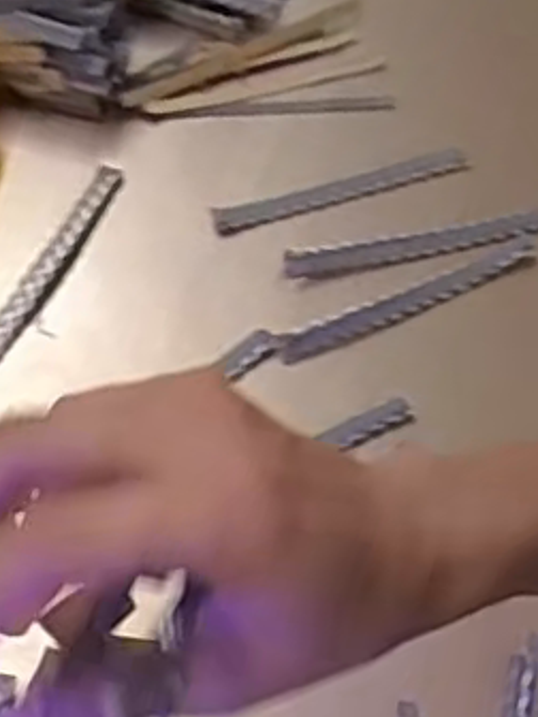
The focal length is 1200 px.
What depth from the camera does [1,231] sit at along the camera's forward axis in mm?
605

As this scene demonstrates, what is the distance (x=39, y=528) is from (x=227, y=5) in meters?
0.492

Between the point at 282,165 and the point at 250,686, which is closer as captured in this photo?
the point at 250,686

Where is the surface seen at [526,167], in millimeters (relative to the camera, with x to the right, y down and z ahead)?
(130, -96, 639)

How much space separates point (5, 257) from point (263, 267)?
5.01 inches

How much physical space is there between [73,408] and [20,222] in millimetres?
355

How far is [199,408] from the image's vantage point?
270 mm

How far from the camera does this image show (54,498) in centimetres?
24.7

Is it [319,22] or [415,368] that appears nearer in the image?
[415,368]

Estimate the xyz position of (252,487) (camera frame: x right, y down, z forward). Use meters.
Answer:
(-0.003, 0.027, 0.251)

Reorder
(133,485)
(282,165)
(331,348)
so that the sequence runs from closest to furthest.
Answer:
(133,485), (331,348), (282,165)

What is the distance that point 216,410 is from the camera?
0.270 metres

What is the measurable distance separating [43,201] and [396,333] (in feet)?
0.625

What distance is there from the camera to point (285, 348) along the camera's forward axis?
0.565 m

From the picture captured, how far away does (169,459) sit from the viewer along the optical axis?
0.258 m

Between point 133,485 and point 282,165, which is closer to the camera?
point 133,485

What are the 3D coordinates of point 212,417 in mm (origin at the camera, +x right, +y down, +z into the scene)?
(-13, 13, 268)

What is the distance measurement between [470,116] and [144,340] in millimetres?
222

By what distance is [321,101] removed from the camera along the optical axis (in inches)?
26.19

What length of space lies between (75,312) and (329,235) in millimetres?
131

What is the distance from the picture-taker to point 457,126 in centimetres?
65.6

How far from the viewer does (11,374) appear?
0.549m

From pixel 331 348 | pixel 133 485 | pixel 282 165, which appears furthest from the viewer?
pixel 282 165
